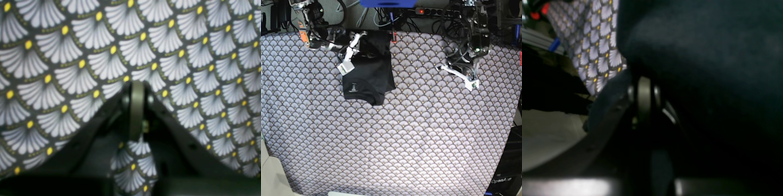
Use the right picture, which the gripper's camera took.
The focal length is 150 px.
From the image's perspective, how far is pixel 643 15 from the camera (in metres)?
0.118

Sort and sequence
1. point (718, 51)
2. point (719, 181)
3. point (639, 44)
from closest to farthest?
1. point (719, 181)
2. point (718, 51)
3. point (639, 44)

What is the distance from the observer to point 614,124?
0.073 metres

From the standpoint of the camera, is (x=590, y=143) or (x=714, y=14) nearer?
(x=590, y=143)

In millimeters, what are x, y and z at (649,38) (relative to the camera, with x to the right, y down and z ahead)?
(-2, -44, 111)

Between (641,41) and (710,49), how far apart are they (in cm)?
5.2

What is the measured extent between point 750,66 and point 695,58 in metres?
0.029

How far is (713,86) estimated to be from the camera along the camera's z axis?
0.086 m

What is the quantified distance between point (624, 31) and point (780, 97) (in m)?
0.118

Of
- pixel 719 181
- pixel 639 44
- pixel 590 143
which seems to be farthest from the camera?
pixel 639 44

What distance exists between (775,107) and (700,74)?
0.040 metres

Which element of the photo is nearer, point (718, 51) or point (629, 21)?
point (718, 51)

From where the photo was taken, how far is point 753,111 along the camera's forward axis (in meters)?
0.077

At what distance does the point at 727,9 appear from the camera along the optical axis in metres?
0.088

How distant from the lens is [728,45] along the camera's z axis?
0.083 m

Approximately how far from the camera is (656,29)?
11.0 centimetres

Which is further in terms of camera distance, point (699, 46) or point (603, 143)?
point (699, 46)

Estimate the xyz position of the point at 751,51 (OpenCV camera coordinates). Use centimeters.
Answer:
(5.1, -2.4, 7.8)

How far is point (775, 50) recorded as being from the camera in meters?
0.073

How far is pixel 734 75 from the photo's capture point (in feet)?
0.263

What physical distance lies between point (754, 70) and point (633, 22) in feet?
0.313

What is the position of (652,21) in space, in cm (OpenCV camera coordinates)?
(0.0, -5.8, 11.3)
